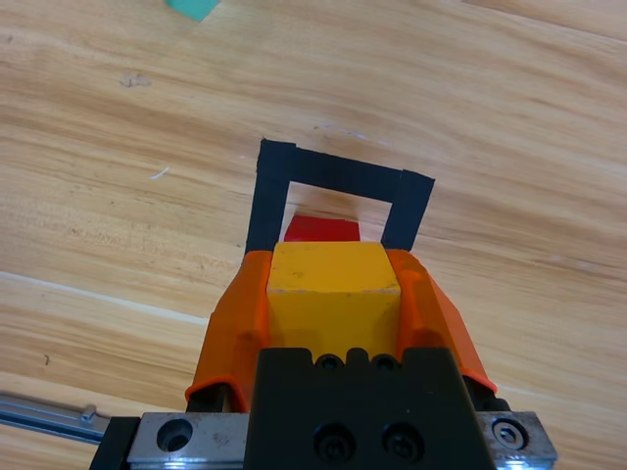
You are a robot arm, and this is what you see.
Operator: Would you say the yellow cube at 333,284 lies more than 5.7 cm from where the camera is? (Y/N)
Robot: Y
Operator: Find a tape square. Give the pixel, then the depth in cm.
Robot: 269,196, 23 cm
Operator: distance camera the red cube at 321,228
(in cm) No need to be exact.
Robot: ~22 cm
